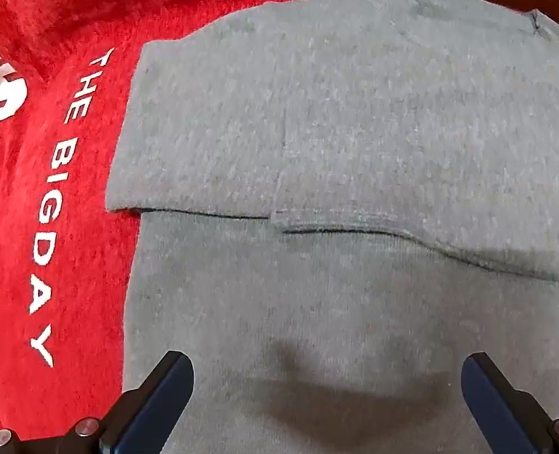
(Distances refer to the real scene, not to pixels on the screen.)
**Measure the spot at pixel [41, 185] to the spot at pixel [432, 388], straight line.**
I'd say 31.5 cm.

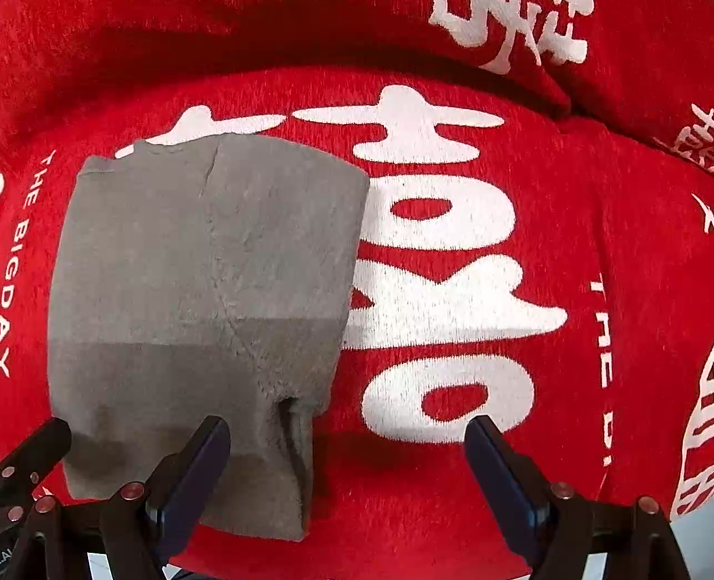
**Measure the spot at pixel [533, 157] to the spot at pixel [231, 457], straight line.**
I'd say 34.5 cm.

